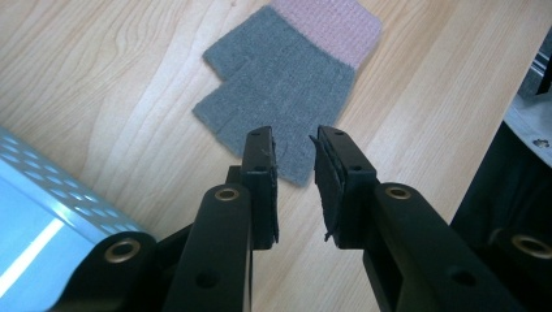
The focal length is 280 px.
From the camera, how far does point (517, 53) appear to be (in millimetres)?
245

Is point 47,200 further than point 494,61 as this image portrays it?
No

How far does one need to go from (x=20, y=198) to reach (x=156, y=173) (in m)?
0.09

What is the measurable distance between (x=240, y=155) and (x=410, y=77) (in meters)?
0.15

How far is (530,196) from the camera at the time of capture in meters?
0.23

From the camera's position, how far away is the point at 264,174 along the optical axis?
0.270 feet

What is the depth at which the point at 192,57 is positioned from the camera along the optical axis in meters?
0.21

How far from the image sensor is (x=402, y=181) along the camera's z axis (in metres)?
0.21

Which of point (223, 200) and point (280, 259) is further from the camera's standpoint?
point (280, 259)

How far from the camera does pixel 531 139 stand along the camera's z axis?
23.7 centimetres

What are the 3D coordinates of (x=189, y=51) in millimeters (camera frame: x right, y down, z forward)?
(-66, -79, 213)

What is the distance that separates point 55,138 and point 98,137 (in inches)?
1.09

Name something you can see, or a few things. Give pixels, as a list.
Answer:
- basket (46, 215)

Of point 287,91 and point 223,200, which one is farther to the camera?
point 287,91

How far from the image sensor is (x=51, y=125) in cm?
19.2

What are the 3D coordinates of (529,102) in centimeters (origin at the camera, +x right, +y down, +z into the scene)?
(22.2, -4.8, 24.6)

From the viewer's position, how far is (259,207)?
0.280ft
